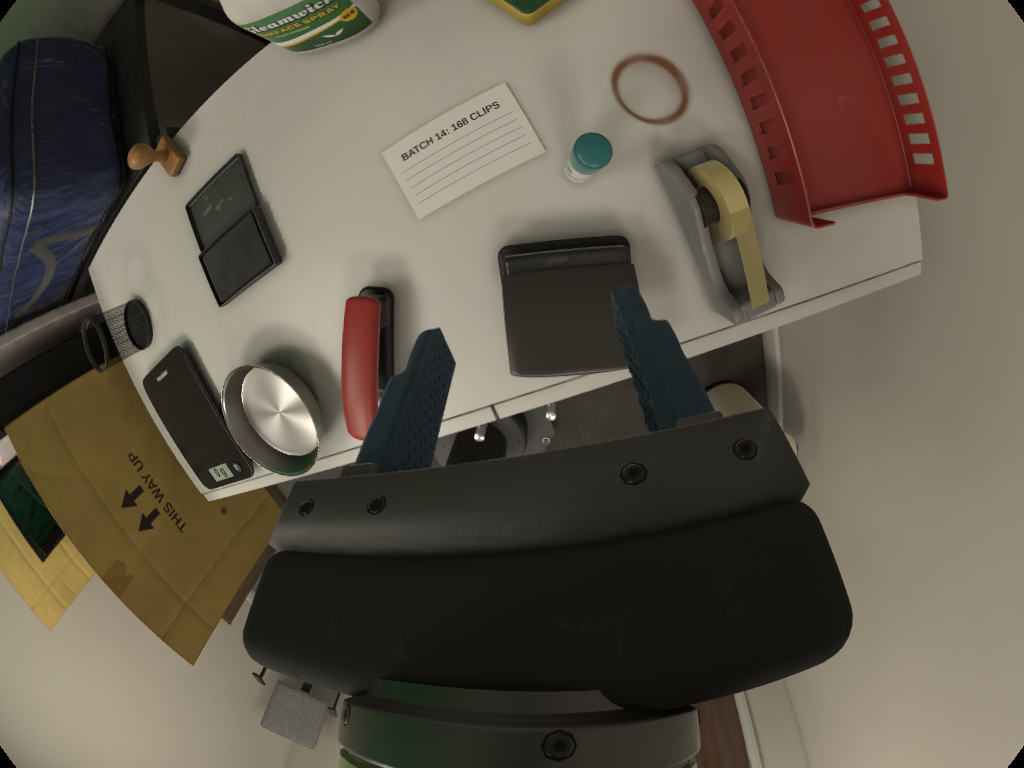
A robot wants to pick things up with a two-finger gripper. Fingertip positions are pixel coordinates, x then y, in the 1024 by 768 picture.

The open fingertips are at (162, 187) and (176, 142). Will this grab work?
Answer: No

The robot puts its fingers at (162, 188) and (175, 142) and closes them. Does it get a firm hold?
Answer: No

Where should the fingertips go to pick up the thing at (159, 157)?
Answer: [[145, 141], [154, 173]]

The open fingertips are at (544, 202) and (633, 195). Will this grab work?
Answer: No

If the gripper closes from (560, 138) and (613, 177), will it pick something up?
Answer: Yes

